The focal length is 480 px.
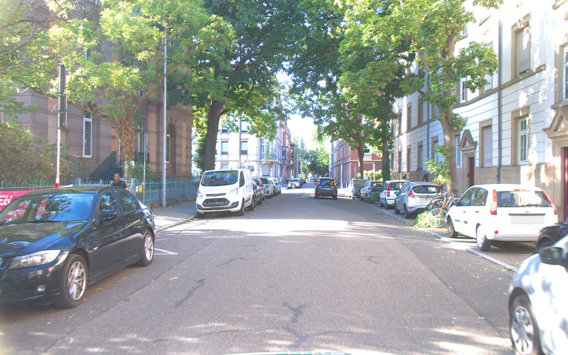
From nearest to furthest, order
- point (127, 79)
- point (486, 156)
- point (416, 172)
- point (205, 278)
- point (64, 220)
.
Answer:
1. point (64, 220)
2. point (205, 278)
3. point (127, 79)
4. point (486, 156)
5. point (416, 172)

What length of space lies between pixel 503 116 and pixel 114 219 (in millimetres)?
16799

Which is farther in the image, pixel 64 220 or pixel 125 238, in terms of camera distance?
pixel 125 238

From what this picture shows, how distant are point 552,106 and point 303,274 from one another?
11843mm

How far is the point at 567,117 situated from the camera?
14002mm

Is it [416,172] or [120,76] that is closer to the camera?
[120,76]

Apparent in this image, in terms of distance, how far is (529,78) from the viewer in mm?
16940

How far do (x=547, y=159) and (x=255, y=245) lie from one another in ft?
35.2

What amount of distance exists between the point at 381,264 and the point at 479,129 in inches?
615

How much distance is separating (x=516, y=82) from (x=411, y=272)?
42.5 feet

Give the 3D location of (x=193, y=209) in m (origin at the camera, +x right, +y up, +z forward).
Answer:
(-4.47, -1.54, 22.50)

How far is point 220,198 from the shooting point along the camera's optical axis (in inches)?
768

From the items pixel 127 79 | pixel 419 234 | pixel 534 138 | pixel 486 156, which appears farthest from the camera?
pixel 486 156

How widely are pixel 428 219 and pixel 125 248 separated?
38.0 feet

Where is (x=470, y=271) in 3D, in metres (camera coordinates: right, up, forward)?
(3.14, -1.60, 8.27)

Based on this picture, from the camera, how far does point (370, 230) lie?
1399 centimetres

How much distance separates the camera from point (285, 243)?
11115 mm

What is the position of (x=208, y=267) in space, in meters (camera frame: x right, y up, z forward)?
(-1.37, -1.52, 8.15)

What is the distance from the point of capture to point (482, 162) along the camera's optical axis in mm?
21657

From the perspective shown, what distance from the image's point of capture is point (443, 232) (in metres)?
14.4

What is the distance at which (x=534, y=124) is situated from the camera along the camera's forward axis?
1658cm

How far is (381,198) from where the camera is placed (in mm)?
27973

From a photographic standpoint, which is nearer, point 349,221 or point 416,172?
point 349,221
